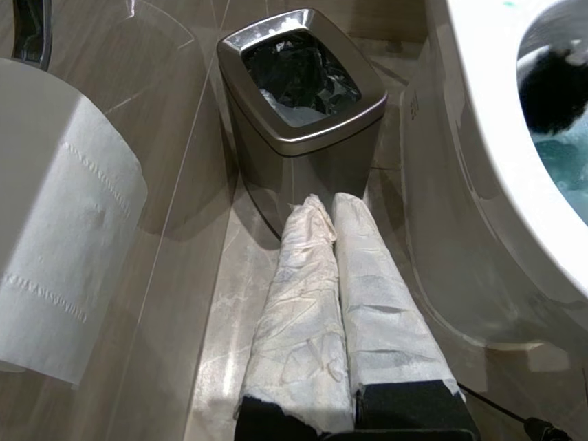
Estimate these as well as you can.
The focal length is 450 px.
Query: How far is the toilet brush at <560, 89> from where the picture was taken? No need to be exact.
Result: about 57 centimeters
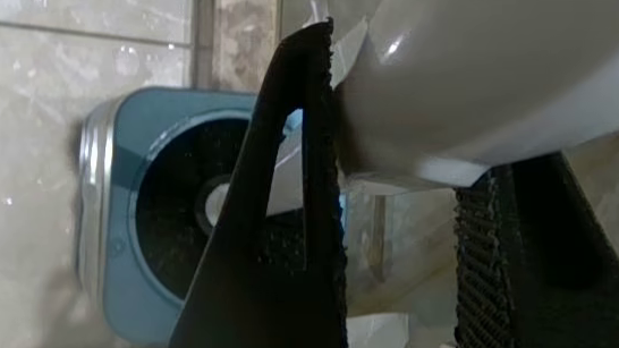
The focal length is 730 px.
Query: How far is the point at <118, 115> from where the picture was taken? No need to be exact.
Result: about 29 centimeters
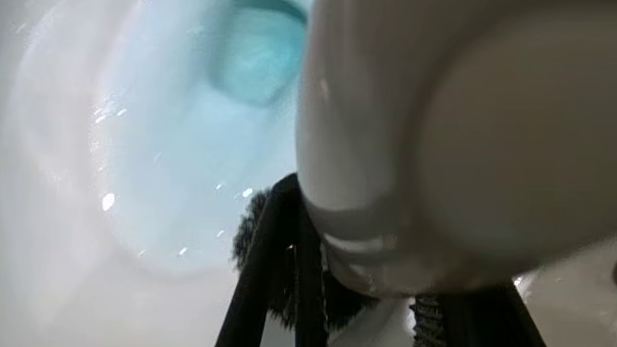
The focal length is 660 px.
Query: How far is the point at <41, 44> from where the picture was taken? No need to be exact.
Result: about 40 centimeters
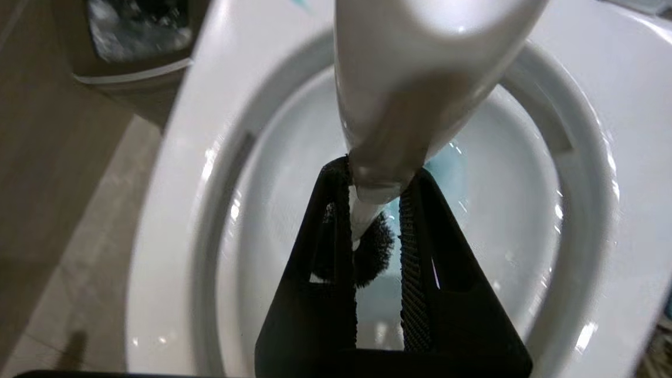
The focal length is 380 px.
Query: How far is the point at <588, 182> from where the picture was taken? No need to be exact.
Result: about 29 centimeters
